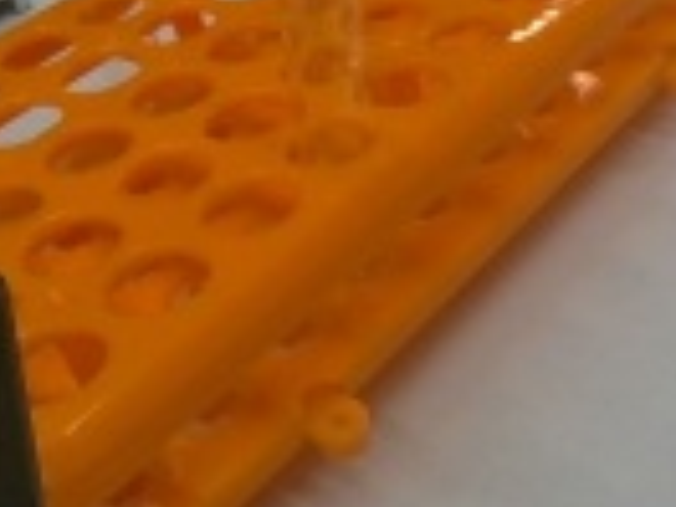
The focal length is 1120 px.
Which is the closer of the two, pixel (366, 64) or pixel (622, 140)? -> pixel (366, 64)
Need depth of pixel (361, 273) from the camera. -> approximately 0.218 m
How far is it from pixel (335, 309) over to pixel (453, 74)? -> approximately 0.054 m
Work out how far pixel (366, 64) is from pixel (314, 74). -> approximately 0.011 m
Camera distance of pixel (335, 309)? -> approximately 0.212 m
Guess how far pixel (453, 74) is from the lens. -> approximately 0.225 m
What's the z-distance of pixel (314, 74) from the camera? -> approximately 0.232 m
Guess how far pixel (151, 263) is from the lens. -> approximately 0.198 m
